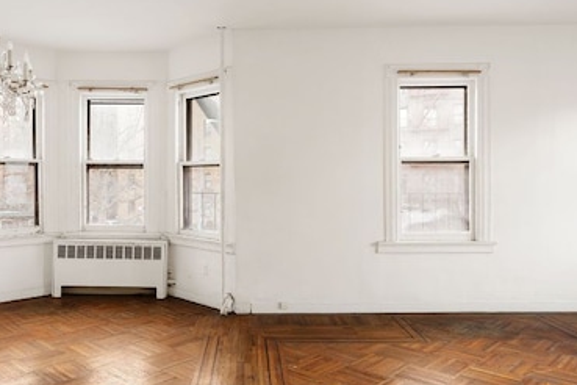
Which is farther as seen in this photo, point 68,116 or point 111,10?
point 68,116

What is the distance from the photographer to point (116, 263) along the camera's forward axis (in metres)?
4.79

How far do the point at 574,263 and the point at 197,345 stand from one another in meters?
3.51

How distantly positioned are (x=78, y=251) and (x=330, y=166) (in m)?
2.74

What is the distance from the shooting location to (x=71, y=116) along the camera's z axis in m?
4.85

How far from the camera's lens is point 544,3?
3.95 metres

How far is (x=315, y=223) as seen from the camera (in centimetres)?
437

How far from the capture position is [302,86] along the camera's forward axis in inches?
171

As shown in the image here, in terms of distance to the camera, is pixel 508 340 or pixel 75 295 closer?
pixel 508 340

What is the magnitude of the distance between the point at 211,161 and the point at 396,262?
2.01 meters

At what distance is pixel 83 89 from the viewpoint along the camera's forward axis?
4.89m

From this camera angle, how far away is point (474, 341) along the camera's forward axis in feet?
12.3

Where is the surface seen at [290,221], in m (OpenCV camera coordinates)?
(0.00, 0.26, 4.36)

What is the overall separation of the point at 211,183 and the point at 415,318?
228 cm

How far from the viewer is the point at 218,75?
14.6 ft

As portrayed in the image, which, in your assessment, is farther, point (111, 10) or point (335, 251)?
point (335, 251)

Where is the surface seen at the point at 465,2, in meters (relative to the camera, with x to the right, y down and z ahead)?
(1.38, -1.50, 3.84)

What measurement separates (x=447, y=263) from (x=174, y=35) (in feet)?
11.0

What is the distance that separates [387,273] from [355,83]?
1766 millimetres

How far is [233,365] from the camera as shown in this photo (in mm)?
3159

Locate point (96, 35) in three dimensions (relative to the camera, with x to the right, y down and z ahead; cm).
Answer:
(-185, -151, 435)
